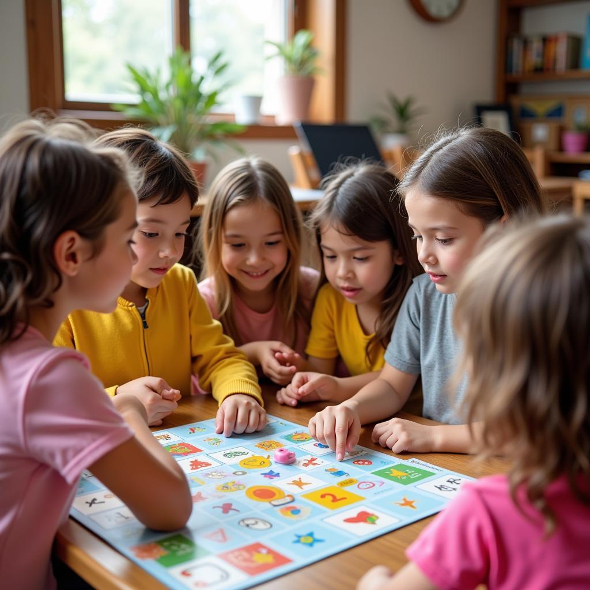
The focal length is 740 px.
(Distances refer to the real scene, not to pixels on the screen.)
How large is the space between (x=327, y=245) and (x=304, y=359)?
0.29 meters

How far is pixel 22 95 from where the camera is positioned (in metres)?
2.94

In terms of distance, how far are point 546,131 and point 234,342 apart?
141 inches

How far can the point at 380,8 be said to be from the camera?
4.12 metres

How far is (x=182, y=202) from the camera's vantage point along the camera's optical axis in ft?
4.83

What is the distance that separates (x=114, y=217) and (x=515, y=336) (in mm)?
514

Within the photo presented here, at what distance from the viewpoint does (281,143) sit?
3840 mm

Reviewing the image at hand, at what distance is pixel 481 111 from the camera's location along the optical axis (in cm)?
462

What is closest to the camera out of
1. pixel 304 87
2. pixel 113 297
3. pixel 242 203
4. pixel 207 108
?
pixel 113 297

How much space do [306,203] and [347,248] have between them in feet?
3.54

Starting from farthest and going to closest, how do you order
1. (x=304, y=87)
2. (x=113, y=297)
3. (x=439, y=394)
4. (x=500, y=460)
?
(x=304, y=87), (x=439, y=394), (x=500, y=460), (x=113, y=297)

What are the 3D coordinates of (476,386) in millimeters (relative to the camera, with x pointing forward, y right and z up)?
(660, 162, -82)

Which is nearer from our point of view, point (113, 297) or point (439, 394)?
point (113, 297)

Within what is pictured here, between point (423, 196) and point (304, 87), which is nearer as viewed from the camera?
point (423, 196)

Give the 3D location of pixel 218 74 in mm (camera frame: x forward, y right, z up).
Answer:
(3211, -335, 964)

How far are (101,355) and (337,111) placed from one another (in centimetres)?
290

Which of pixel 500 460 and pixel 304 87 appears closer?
pixel 500 460

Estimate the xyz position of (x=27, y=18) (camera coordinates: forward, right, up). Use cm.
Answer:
(291, -106, 109)

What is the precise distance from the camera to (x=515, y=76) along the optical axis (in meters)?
4.79

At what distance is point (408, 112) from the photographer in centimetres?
431

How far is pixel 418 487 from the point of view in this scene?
101 centimetres

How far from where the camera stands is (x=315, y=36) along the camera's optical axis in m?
4.03
